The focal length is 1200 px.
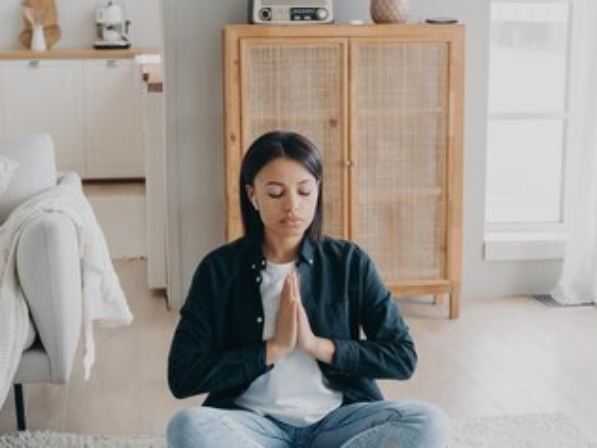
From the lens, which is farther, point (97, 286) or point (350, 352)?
point (97, 286)

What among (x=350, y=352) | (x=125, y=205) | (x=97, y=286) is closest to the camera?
(x=350, y=352)

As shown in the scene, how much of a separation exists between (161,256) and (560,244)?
5.20 feet

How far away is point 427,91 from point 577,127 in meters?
0.65

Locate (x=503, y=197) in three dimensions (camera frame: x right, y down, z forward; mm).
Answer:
(839, -108, 4872)

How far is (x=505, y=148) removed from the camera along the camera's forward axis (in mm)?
4803

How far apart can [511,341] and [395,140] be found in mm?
838

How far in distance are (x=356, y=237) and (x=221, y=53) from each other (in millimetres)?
842

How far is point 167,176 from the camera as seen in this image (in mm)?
4482

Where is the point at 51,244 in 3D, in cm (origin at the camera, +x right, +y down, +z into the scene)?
(-59, 5, 288)

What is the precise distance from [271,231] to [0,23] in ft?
18.3

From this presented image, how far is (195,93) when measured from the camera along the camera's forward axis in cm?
446

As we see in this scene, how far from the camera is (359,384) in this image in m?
2.64

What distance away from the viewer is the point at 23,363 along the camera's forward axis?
115 inches

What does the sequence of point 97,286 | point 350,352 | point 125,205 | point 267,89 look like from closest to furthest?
point 350,352, point 97,286, point 267,89, point 125,205

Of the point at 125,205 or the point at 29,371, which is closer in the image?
the point at 29,371

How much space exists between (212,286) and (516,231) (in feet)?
8.26

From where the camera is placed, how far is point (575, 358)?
3.87 metres

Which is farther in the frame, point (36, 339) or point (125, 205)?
point (125, 205)

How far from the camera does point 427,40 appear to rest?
4.29m

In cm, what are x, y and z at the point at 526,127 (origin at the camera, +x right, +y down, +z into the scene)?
(92, -39, 480)

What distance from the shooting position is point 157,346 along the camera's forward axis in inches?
160

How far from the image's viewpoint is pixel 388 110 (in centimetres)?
430
